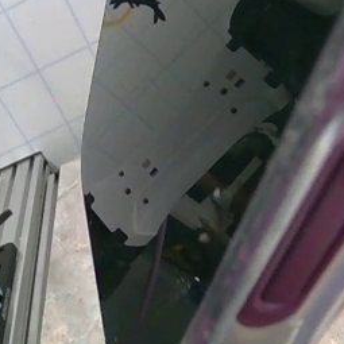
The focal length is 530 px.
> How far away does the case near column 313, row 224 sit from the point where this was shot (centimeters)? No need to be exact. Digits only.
5
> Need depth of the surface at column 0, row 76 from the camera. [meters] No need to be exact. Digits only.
0.72
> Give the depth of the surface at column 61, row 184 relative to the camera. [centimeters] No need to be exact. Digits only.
69
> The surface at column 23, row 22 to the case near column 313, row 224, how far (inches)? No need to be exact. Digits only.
28
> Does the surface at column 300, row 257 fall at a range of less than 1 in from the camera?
no
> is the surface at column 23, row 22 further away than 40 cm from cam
yes
